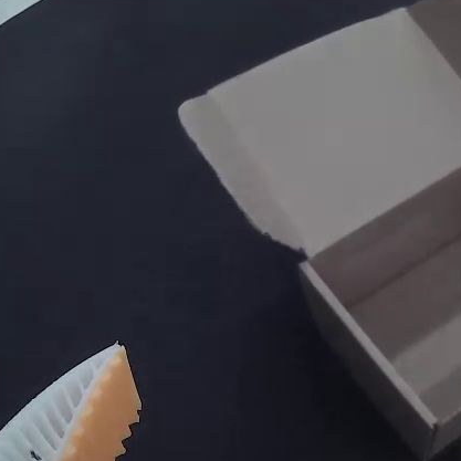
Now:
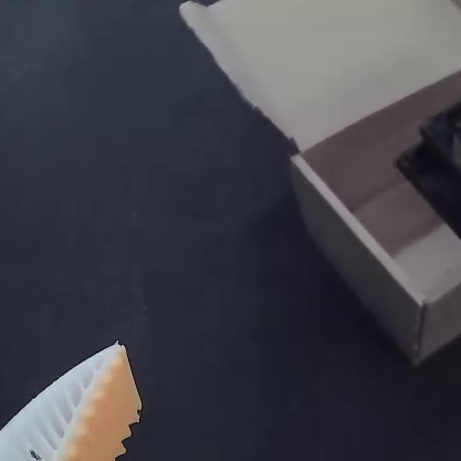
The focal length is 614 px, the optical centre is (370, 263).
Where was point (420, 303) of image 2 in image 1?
[431, 425]
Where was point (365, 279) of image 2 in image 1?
[374, 386]
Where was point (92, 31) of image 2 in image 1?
[87, 89]
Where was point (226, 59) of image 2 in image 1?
[229, 168]
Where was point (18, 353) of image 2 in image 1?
hidden
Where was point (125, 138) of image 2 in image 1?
[125, 215]
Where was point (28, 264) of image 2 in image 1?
[31, 346]
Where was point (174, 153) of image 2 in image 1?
[175, 234]
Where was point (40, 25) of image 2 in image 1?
[34, 79]
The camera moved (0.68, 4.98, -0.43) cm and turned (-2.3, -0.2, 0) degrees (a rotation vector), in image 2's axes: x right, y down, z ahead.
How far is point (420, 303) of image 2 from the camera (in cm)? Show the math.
In image 1: (431, 425)
Lens distortion: too large to triangulate
Estimated depth ≈ 30.4 cm
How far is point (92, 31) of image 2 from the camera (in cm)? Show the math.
In image 1: (87, 89)
Lens distortion: too large to triangulate
Estimated depth ≈ 58.1 cm
